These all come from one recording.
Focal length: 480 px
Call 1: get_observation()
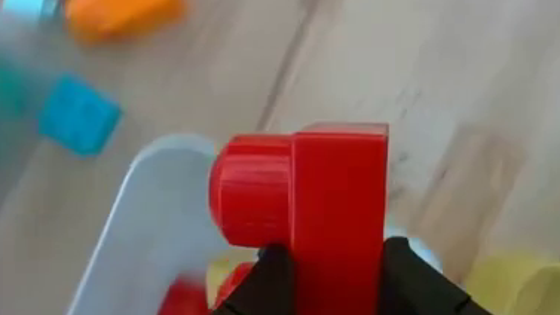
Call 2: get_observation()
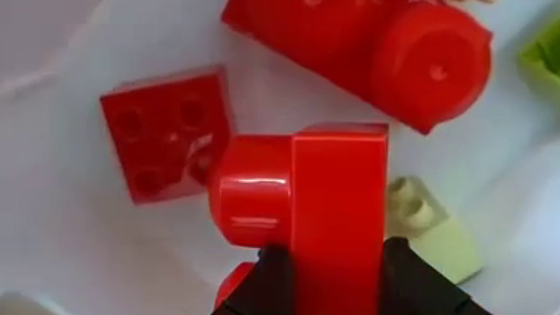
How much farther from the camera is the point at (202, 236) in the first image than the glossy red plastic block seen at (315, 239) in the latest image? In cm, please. 17.8 cm
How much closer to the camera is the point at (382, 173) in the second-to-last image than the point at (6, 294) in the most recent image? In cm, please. 7.3 cm
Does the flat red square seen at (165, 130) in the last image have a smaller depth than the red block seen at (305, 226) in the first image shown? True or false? false
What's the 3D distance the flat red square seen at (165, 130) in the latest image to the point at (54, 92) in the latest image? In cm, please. 4.2 cm
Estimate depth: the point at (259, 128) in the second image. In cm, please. 14.8 cm
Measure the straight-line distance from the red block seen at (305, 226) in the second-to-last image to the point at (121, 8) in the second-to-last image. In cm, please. 19.1 cm
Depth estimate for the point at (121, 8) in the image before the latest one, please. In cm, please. 24.2 cm
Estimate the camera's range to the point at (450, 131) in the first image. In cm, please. 26.9 cm
